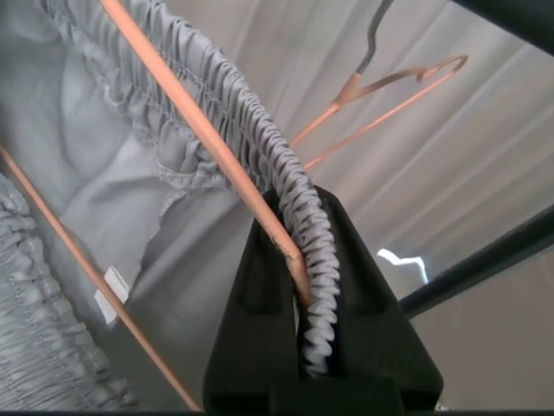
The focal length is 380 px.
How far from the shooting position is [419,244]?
149.9cm

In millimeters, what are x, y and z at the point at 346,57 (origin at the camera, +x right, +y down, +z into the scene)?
(156, -341, 843)

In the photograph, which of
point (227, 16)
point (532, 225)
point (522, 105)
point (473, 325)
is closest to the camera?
point (532, 225)

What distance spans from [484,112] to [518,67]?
131 mm

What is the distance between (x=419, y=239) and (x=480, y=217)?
22.9 cm

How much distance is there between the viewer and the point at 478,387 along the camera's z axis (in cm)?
121.3

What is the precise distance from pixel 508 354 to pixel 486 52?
2.958 feet

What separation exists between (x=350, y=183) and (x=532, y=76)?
0.534 meters

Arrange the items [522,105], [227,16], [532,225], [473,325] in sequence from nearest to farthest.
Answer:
[532,225]
[227,16]
[522,105]
[473,325]

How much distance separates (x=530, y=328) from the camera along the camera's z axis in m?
1.135

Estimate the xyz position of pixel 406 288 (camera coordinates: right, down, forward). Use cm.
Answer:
(53.0, 32.9, 154.1)

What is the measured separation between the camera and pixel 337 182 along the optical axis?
1.179 metres

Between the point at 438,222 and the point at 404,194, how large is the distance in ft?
0.802

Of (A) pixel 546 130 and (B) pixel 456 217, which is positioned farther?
(B) pixel 456 217

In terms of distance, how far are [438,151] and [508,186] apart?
0.339 m

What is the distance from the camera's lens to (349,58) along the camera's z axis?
844mm

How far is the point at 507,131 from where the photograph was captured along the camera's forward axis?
1.030 meters

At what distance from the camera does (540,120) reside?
1007 mm

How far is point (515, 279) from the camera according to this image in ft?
3.970

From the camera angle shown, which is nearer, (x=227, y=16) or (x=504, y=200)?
(x=227, y=16)

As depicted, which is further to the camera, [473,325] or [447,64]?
[473,325]

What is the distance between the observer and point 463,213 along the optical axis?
1337 millimetres

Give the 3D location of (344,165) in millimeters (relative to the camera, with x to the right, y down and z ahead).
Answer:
(200, -127, 1124)
